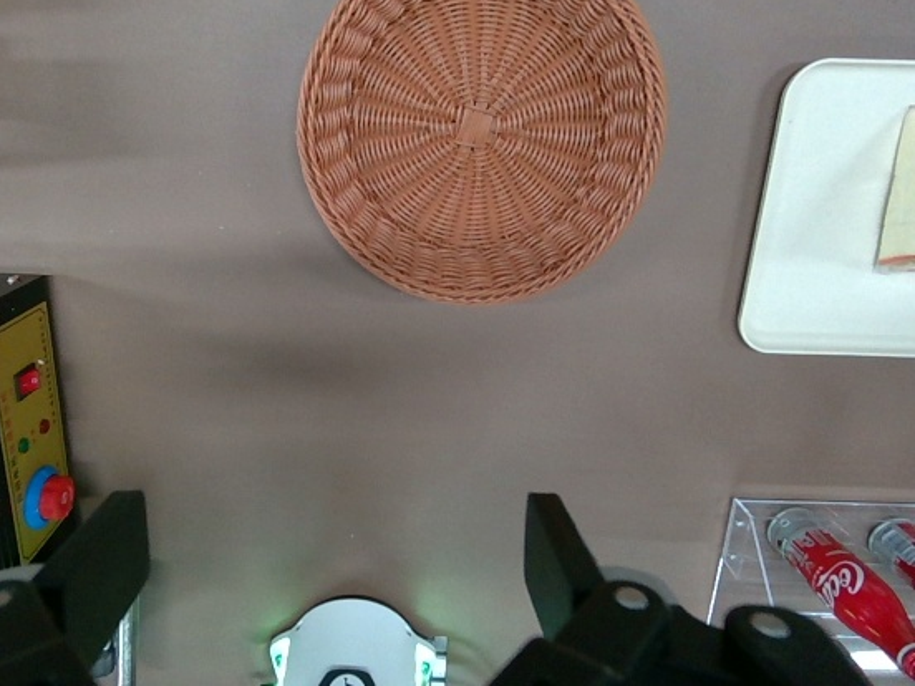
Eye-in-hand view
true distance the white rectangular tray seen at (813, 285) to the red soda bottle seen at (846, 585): 0.27 meters
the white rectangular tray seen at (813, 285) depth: 0.60 meters
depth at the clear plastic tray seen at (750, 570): 0.69 meters
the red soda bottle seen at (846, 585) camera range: 0.58 meters
